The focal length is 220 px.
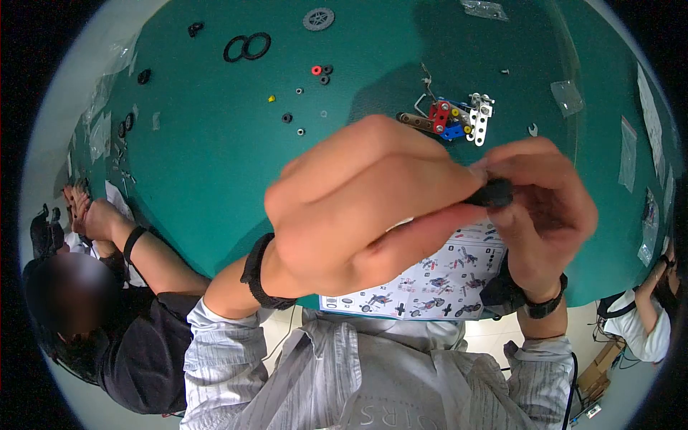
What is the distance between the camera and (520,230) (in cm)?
9.0

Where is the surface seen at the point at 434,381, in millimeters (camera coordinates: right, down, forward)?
(107, 209, 236)

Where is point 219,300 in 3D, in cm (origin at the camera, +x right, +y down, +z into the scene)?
(-16.9, 8.8, 22.4)

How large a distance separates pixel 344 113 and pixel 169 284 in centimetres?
38.3

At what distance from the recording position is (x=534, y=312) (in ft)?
0.550

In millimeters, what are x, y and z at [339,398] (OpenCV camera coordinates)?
(-20, 196, 201)

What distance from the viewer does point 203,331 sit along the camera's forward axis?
0.698 feet

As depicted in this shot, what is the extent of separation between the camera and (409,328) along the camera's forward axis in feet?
1.203

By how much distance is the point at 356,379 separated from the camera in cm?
22.9

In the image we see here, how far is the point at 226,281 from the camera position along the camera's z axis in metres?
0.227

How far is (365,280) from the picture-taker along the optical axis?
0.372 feet

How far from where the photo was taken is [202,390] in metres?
0.151

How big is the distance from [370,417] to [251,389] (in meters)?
0.145

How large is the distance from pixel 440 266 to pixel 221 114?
1.084ft

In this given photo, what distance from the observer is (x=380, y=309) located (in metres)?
0.279
